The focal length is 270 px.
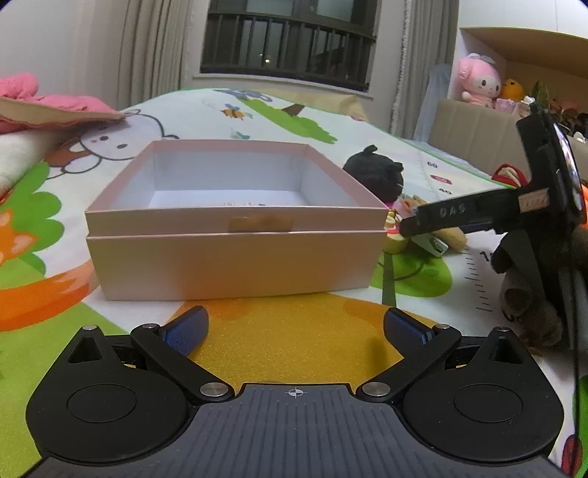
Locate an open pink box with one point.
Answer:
[235,257]

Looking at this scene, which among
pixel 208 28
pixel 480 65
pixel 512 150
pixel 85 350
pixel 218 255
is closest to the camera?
pixel 85 350

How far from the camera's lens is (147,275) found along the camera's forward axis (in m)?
0.15

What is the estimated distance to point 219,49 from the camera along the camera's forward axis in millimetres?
1646

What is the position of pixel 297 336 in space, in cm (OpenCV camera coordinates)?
(0.1, 5.6, 15.7)

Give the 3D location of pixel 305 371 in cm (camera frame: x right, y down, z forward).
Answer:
(0.6, 6.8, 13.5)

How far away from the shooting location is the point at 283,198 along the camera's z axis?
32.2 centimetres

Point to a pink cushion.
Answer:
[55, 106]

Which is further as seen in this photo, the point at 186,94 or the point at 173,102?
the point at 186,94

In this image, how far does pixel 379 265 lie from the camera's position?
0.24 m

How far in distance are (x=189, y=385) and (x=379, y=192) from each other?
0.33 m

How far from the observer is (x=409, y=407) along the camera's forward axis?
0.168ft

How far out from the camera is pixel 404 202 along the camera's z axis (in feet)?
0.89

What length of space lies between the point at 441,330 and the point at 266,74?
87.68 inches

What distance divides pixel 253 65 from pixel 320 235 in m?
2.17

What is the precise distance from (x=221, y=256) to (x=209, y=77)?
205.9 centimetres

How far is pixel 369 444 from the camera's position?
42 mm

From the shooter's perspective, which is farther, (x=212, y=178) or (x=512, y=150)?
(x=512, y=150)

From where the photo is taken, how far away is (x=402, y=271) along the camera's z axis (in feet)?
0.78
